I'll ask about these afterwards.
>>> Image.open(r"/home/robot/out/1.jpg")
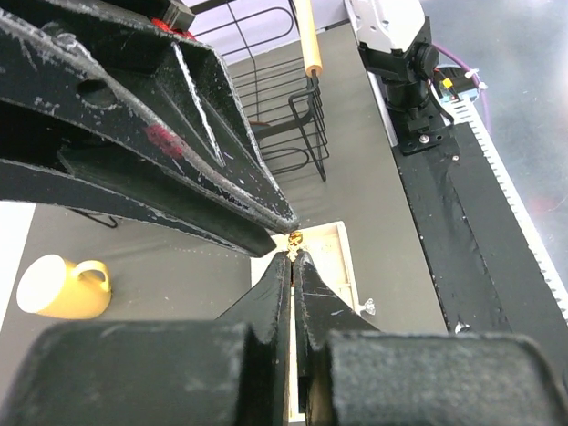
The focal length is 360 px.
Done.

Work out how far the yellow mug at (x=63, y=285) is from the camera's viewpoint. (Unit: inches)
19.0 in
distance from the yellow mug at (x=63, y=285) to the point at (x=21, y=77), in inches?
18.9 in
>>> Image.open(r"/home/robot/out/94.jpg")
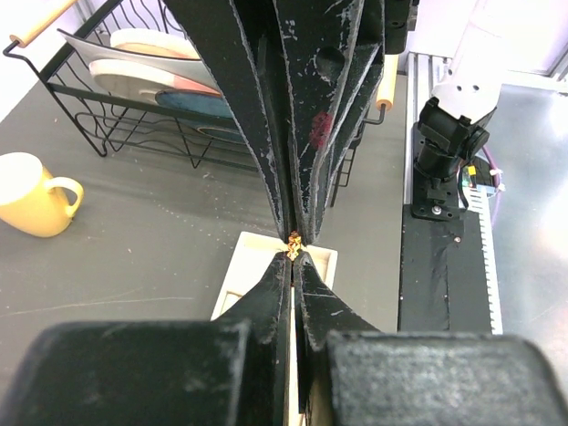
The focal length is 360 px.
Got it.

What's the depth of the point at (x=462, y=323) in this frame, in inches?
17.4 in
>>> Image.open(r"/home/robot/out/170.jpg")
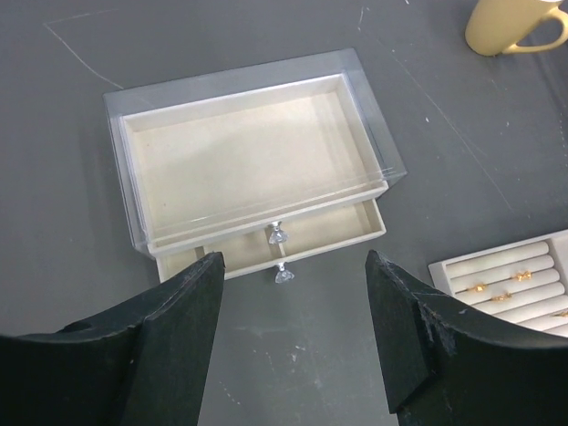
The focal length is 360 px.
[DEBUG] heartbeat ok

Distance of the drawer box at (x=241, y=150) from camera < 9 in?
Nope
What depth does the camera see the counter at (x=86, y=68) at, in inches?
16.4 in
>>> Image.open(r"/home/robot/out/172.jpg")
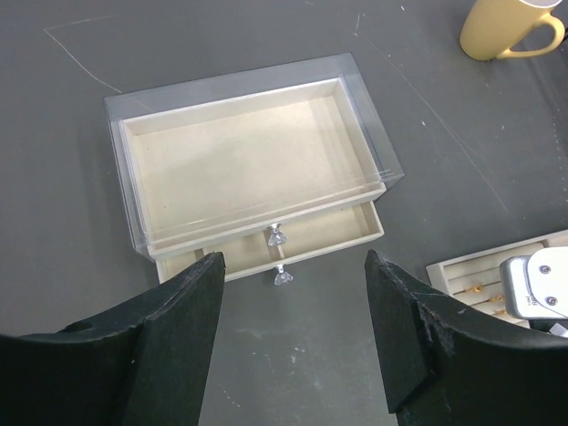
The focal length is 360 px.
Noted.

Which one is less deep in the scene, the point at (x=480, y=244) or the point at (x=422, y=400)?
The point at (x=422, y=400)
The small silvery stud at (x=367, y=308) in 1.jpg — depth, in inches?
16.9 in
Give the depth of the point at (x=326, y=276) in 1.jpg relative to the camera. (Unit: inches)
18.4 in
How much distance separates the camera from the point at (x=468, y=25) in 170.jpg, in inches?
18.8 in
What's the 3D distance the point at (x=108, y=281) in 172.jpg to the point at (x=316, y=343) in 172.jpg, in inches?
8.6 in
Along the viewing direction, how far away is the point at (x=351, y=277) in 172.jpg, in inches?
15.2 in
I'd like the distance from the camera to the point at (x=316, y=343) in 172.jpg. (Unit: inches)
14.2 in
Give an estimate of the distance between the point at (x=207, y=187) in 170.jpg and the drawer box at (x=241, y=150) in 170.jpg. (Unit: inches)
2.0 in
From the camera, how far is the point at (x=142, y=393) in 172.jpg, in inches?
2.9 in
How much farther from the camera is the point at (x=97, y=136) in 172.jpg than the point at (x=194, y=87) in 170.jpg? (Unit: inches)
3.1 in
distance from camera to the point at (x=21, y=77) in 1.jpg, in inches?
3.4 in
